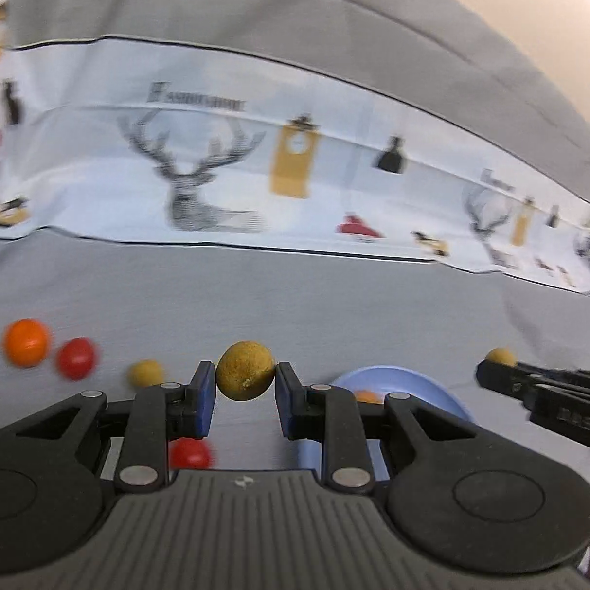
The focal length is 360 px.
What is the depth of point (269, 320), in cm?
35.5
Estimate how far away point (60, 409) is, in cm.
8.2
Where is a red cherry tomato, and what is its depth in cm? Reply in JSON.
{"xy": [77, 358], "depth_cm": 24.2}
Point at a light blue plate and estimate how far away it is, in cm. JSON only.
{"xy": [382, 380], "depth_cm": 31.4}
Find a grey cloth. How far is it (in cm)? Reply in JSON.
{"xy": [366, 22], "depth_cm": 40.8}
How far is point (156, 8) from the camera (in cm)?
34.1
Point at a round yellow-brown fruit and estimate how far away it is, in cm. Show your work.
Position in the image: (247, 366)
Edges: (245, 341), (245, 400)
Span in pixels = 400 - 341 = 59 px
Physical span: about 2.7 cm
Depth = focal length * physical span / span in pixels = 360 * 2.7 / 59 = 16.5 cm
